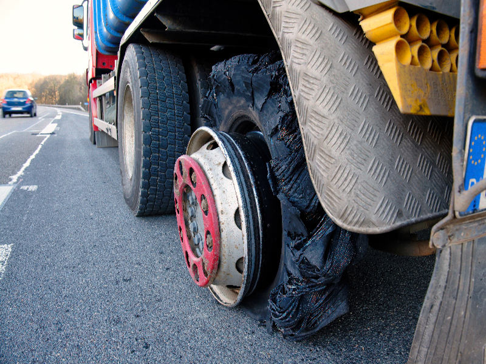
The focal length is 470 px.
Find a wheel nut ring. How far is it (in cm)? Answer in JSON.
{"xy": [209, 215], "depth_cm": 158.0}
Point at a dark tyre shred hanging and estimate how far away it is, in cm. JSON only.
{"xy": [294, 191], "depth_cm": 138.5}
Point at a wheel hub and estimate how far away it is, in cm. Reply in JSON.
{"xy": [226, 213], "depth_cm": 157.3}
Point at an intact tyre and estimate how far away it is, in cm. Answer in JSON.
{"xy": [151, 127], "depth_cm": 247.2}
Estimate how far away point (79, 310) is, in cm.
181.7
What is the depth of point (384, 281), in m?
1.990
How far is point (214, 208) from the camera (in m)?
1.573
